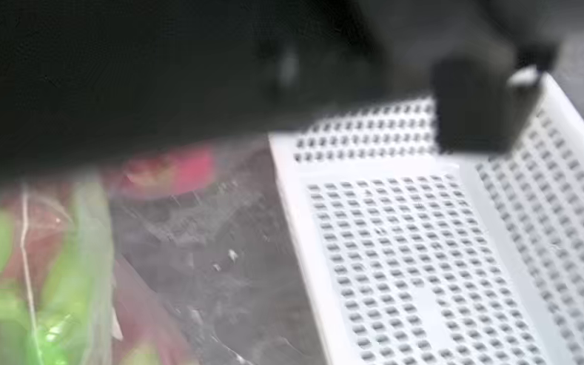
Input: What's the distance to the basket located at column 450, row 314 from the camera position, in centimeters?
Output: I'd say 40.5 centimeters.
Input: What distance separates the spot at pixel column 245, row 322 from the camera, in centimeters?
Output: 35.5 centimeters, roughly.
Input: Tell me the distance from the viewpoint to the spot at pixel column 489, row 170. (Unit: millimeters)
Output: 483 millimeters.
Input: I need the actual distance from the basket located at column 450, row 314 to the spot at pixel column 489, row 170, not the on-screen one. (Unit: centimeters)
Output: Estimated: 14.8 centimeters.
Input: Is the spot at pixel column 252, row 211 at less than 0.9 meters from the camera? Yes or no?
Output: yes
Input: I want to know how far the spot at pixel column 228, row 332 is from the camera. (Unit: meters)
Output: 0.347 meters, roughly.
